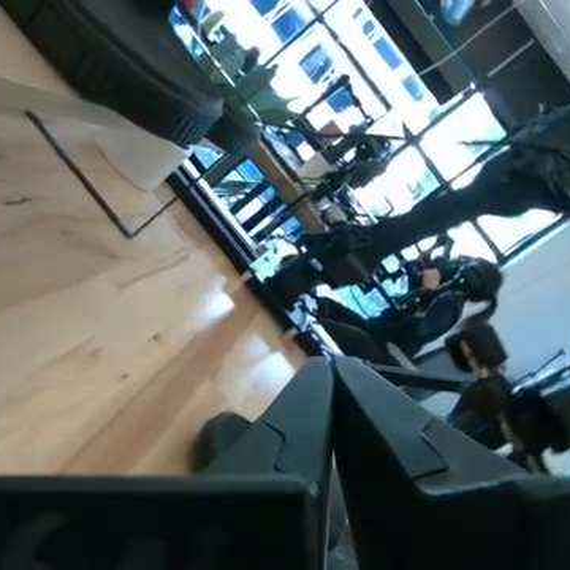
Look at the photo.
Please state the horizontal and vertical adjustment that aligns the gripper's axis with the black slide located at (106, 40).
It's 8.3 centimetres left and 8.0 centimetres up in the gripper's frame.
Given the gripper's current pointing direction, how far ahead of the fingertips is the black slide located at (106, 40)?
Looks like 12.9 centimetres.
